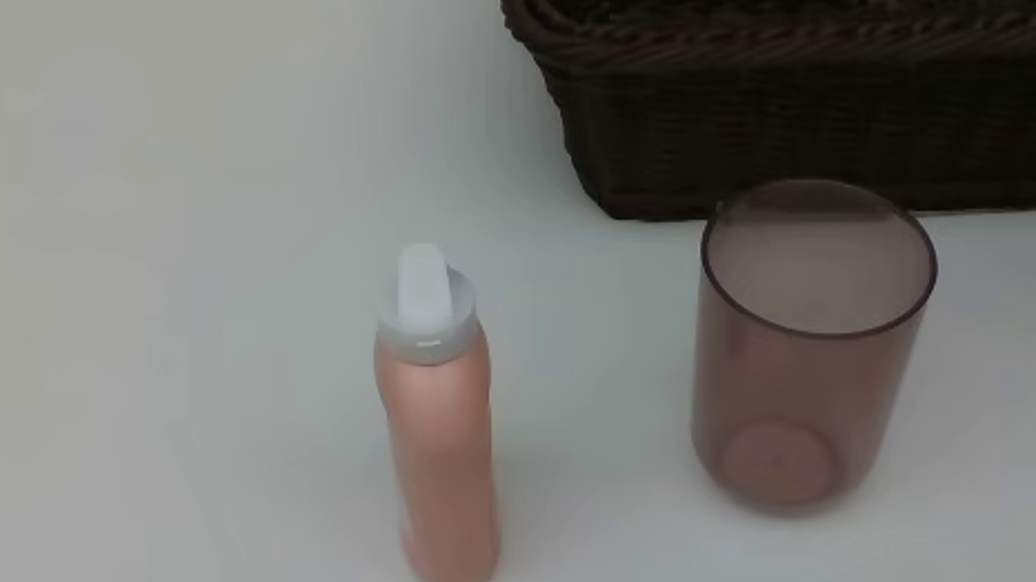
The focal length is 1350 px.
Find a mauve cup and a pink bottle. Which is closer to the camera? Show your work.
Mauve cup: at (819, 272), depth ~ 43.9 cm
Pink bottle: at (432, 352), depth ~ 37.1 cm
Depths: 37.1 < 43.9
Closer to the camera: pink bottle
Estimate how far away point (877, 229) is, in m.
0.421
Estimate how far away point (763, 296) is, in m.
0.446
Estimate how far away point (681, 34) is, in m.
0.469
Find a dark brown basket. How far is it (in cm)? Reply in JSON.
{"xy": [941, 29], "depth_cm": 46.5}
